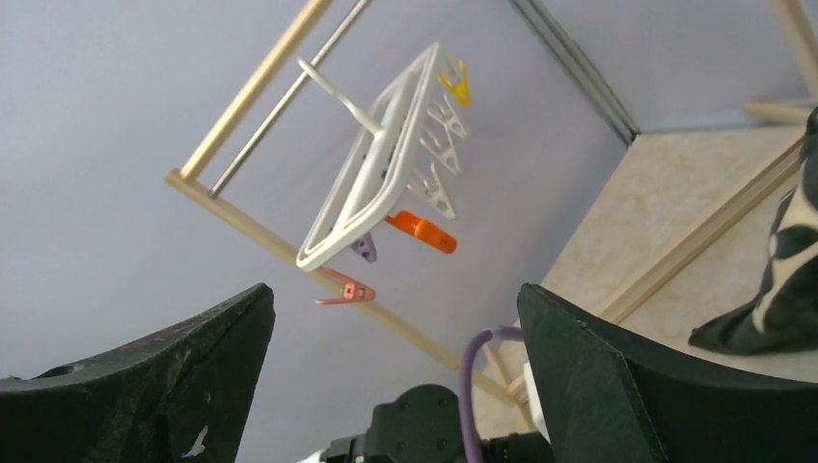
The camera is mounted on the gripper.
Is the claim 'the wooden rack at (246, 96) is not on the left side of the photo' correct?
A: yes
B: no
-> B: no
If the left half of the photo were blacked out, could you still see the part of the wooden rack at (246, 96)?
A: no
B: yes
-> A: no
